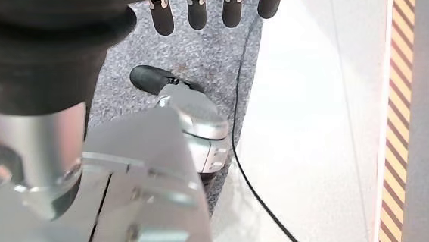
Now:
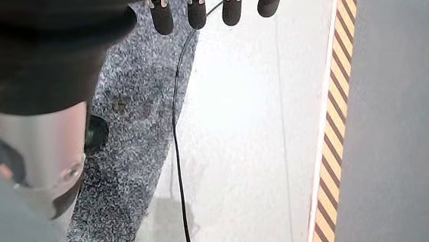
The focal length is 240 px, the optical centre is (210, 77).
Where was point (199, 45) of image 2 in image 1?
[265, 26]
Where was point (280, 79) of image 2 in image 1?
[339, 50]
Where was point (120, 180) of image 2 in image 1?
hidden
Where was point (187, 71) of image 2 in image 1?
[256, 48]
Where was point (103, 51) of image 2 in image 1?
on the gripper
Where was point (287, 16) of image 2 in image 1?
out of view
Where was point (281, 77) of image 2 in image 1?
[340, 47]
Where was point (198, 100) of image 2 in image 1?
[267, 70]
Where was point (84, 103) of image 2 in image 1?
on the gripper
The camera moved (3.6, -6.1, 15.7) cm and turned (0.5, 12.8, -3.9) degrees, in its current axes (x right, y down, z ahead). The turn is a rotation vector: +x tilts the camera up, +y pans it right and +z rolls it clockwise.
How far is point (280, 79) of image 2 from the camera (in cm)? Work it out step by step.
Match in image 1: (339, 50)
Lens distortion: small
With the camera's turn undone = (339, 50) rotated by (-0.5, -12.8, 3.9) degrees = (278, 61)
Parallax in y = 61 − 79 = -18 px
Pixels from centre = 61 − 77 = -16 px
Depth = (focal length × move down − pixels from centre × move ahead) ÷ parallax = (240 × (-6.1) − (-16) × 15.7) ÷ (-18) = (-1464 − (-251.2)) ÷ (-18) = -1212.8 ÷ (-18) = 67.4 cm
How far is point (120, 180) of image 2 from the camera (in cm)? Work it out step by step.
Match in image 1: hidden, so can't triangulate
Depth by eye ≈ 49.0 cm
